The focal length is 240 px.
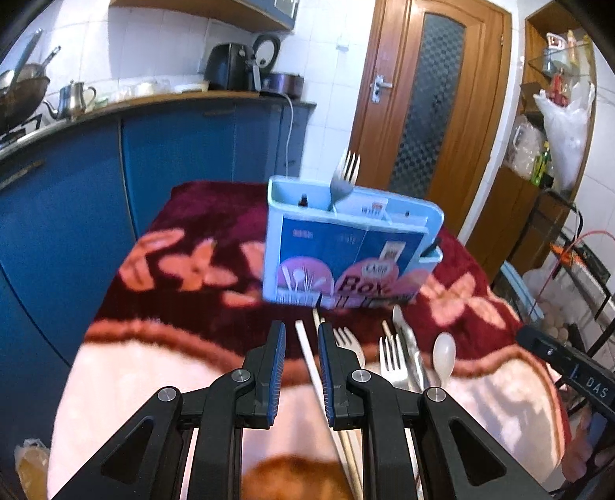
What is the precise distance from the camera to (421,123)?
1.18m

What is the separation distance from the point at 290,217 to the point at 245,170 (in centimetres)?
90.2

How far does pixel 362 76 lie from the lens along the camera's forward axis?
3.778 feet

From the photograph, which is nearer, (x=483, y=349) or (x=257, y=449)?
(x=257, y=449)

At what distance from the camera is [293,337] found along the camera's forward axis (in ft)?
0.69

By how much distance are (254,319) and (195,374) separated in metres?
0.08

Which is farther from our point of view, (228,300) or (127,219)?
(127,219)

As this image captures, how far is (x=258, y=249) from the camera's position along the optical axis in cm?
31.6

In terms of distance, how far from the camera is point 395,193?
1459 mm

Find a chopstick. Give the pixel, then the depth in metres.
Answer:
(309, 359), 0.189 metres

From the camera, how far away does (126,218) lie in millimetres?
499

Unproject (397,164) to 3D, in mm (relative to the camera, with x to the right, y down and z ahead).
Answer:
(546, -528, 1364)

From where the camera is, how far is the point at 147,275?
0.843 ft

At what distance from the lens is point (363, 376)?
74 mm

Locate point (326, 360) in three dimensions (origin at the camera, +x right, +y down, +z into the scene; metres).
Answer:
(0.007, 0.042, 0.087)

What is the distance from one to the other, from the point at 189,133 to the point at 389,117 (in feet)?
3.68

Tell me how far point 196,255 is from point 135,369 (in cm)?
16.4

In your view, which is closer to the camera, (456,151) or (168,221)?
(168,221)

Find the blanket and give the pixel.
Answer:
(159,374)
